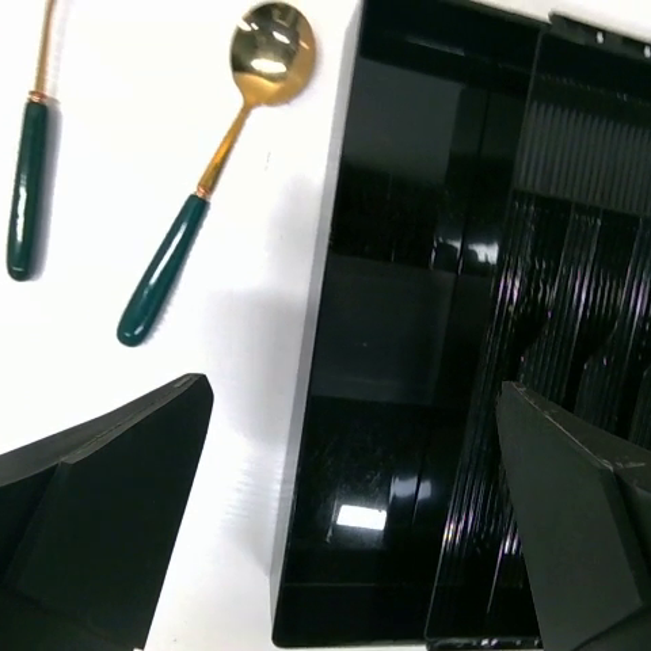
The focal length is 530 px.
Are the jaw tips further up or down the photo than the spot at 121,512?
Up.
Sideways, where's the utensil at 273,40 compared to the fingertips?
Left: 1.7 inches.
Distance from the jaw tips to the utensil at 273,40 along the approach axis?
Roughly 7.2 inches.
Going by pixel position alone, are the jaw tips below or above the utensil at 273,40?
Below.
